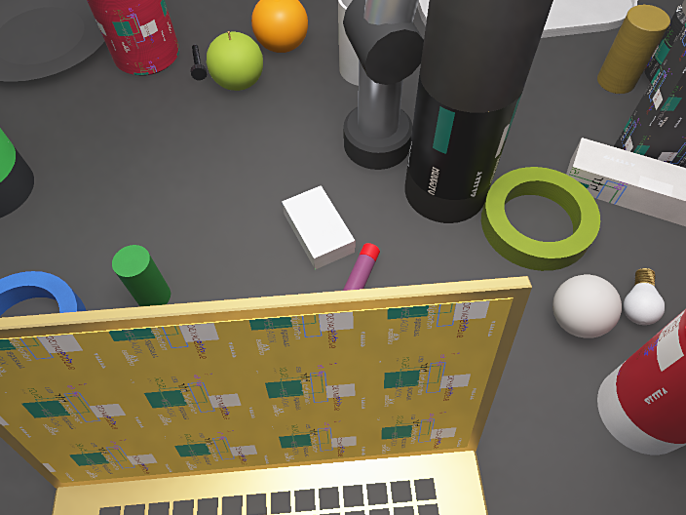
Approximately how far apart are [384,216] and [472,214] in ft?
0.30

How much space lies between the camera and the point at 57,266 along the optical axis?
56.5 cm

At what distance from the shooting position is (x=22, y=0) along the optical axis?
2.544 ft

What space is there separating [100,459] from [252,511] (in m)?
0.12

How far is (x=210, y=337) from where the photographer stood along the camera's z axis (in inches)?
12.38

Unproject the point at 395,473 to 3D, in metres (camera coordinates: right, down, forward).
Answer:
(0.042, 0.173, 0.446)

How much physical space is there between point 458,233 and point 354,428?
0.830 feet

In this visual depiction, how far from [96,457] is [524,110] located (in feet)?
1.88

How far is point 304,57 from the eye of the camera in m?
0.72

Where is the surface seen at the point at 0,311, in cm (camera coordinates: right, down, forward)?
(-32.6, 5.2, 53.5)

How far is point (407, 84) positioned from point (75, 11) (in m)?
0.47

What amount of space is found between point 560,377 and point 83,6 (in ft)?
2.48

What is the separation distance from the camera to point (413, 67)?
52.0 centimetres

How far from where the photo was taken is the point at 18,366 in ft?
1.05

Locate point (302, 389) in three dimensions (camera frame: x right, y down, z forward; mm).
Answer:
(-26, 86, 363)

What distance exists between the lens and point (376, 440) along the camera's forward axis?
426 millimetres

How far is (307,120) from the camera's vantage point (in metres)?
0.67

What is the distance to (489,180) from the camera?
1.809 ft
